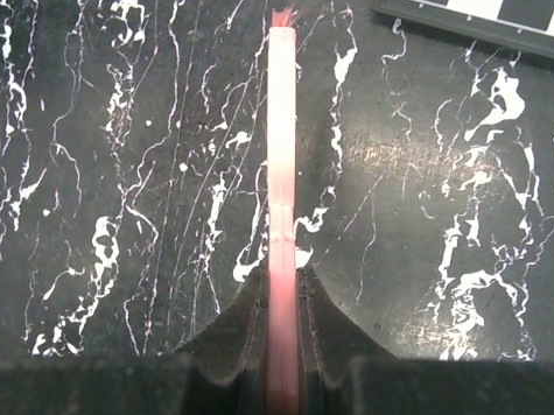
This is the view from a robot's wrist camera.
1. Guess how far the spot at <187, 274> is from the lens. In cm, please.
Close to 39.1 cm.
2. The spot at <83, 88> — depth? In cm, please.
Roughly 40.3 cm.
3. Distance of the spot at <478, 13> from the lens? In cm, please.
32.2 cm, roughly.
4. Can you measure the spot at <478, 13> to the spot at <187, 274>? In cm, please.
approx 30.2 cm
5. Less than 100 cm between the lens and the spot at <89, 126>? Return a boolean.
True
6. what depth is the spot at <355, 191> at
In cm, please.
The camera is 36.3 cm from the spot at <355, 191>.
